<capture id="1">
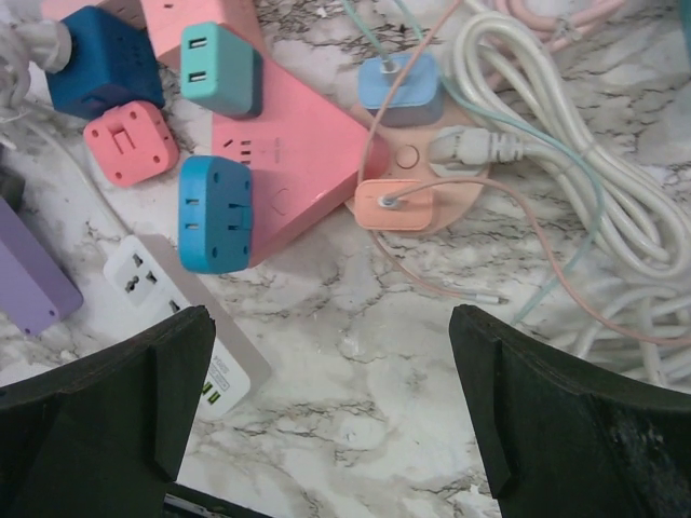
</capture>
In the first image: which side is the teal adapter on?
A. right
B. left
B
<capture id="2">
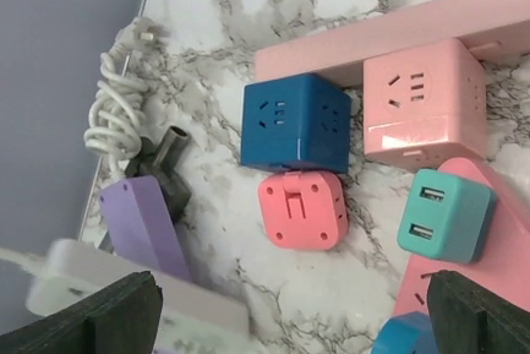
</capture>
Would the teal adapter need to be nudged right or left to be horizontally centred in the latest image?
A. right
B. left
B
